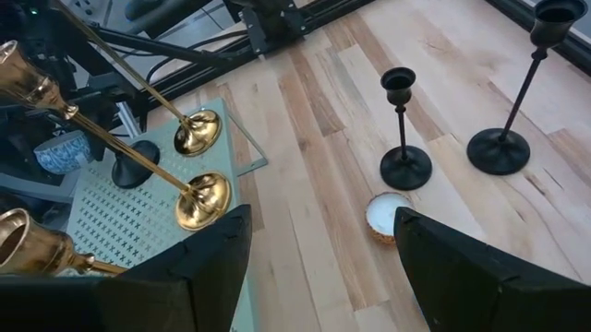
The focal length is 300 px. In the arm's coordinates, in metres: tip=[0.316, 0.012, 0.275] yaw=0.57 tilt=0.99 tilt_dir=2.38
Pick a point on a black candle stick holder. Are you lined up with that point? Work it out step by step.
Black candle stick holder: at (497, 146)
Spot straight below the gripper: (391, 318)
Error right in the image ≈ 0.163 m
Error up in the image ≈ 0.187 m
Image right, in the arm's axes = (cos(yaw), sin(yaw)) = (cos(0.57), sin(0.57)) = (0.842, 0.540)
Image up, in the arm's axes = (-sin(yaw), cos(yaw)) = (-0.540, 0.842)
Move = error right * image right + error up * image up = 0.163 * (0.842, 0.540) + 0.187 * (-0.540, 0.842) = (0.036, 0.245) m
Goal = tip + move = (0.316, 0.012) + (0.036, 0.245) = (0.352, 0.257) m
Distance to move = sqrt(0.036^2 + 0.245^2) = 0.248 m
Lined up (within 0.02 m)? 0.248 >= 0.02, so no
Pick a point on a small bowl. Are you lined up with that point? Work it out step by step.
Small bowl: at (62, 153)
Spot straight below the gripper: (391, 318)
Error right in the image ≈ -0.352 m
Error up in the image ≈ 0.173 m
Image right, in the arm's axes = (cos(yaw), sin(yaw)) = (cos(0.57), sin(0.57)) = (0.842, 0.540)
Image up, in the arm's axes = (-sin(yaw), cos(yaw)) = (-0.540, 0.842)
Move = error right * image right + error up * image up = -0.352 * (0.842, 0.540) + 0.173 * (-0.540, 0.842) = (-0.390, -0.044) m
Goal = tip + move = (0.316, 0.012) + (-0.390, -0.044) = (-0.074, -0.032) m
Distance to move = sqrt((-0.390)^2 + (-0.044)^2) = 0.392 m
Lined up (within 0.02 m)? 0.392 >= 0.02, so no
